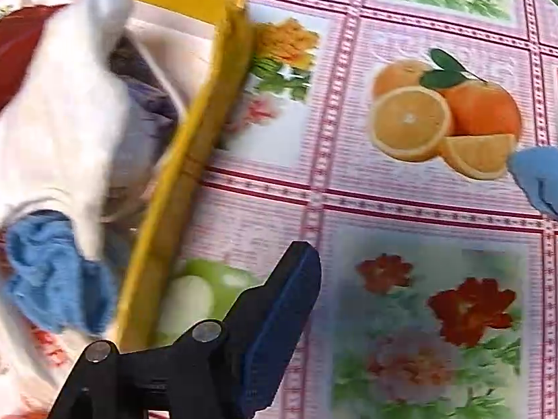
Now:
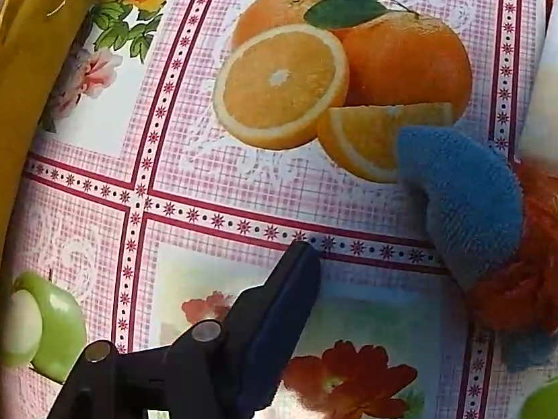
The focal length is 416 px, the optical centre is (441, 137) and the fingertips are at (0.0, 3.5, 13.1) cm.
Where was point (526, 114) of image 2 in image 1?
out of view
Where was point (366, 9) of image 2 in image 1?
[455, 78]
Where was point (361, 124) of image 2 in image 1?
[465, 146]
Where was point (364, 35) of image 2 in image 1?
[457, 94]
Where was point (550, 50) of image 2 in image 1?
out of view
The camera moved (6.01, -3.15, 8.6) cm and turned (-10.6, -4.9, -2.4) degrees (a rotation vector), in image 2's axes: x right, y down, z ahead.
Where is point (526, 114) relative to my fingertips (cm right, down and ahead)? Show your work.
In image 1: out of view, so can't triangulate
Depth by eye: about 15.1 cm
Right of the camera = (x - centre x) * depth / focal length = (526 - 441) * 15.1 / 416 = 3.1 cm
Down from the camera = (y - centre y) * depth / focal length = (114 - 137) * 15.1 / 416 = -0.8 cm
From the fingertips = (right, down, depth) - fingertips = (3.1, -0.8, 15.1) - (0.0, 3.5, 13.1) = (3.1, -4.3, 2.0) cm
Between the fingers? no
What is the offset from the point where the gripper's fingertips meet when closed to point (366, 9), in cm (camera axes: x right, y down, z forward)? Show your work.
In image 1: (455, 78)
Lens distortion: small
With the camera's turn undone = (455, 78) rotated by (10.6, 4.9, 2.4) degrees = (497, -3)
Shift in x = 497 - 366 = 131 px
Pixels from centre = 497 - 441 = 56 px
Depth = (focal length * move right - pixels from centre * move ahead) / shift = (416 * 6.01 - 56 * 8.6) / 131 = (2500.16 - 481.6) / 131 = 2018.56 / 131 = 15.4 cm
Right of the camera: about -2.9 cm
Down from the camera: about -4.9 cm
From the fingertips = (right, down, depth) - fingertips = (-2.9, -4.9, 15.4) - (0.0, 3.5, 13.1) = (-2.9, -8.4, 2.3) cm
Between the fingers? no
